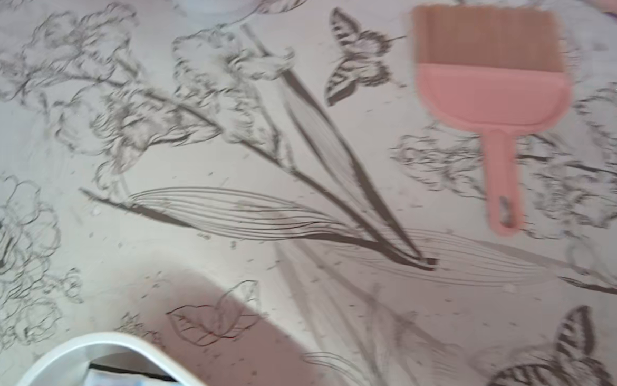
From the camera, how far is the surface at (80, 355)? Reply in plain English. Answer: Estimated at 6.8 inches.
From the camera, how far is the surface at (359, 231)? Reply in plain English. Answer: Estimated at 10.7 inches.
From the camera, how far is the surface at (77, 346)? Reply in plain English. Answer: Estimated at 6.5 inches.
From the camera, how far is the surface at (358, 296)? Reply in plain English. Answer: Estimated at 10.0 inches.
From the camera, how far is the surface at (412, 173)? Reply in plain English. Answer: Estimated at 11.5 inches.
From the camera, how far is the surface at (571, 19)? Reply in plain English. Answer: Estimated at 14.3 inches.
